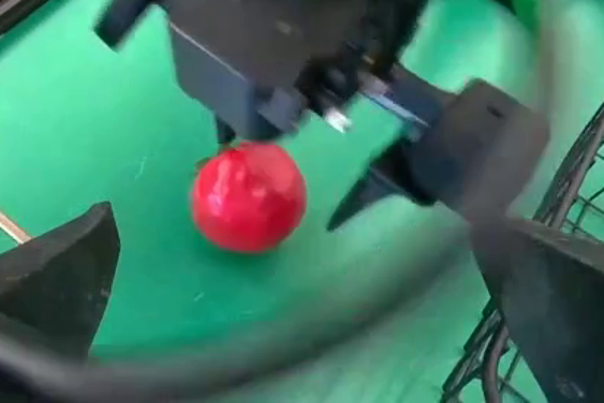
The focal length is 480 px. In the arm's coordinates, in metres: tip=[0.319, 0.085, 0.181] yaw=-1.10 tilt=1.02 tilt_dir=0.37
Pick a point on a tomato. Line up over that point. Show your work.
Tomato: pixel (248, 198)
Going straight down, the gripper lands at: (223, 390)
Offset right in the image ~ 0.005 m
Offset up in the image ~ 0.084 m
Image right, in the arm's axes = (cos(yaw), sin(yaw)) = (cos(-1.10), sin(-1.10)) = (0.454, -0.891)
Image up, in the arm's axes = (-sin(yaw), cos(yaw)) = (0.891, 0.454)
Move = offset right * image right + offset up * image up = 0.005 * (0.454, -0.891) + 0.084 * (0.891, 0.454) = (0.077, 0.034) m
Target = tip + move = (0.319, 0.085) + (0.077, 0.034) = (0.396, 0.119) m
Length of the move = sqrt(0.077**2 + 0.034**2) = 0.084 m
Lined up already (within 0.02 m)? 0.084 >= 0.02, so no
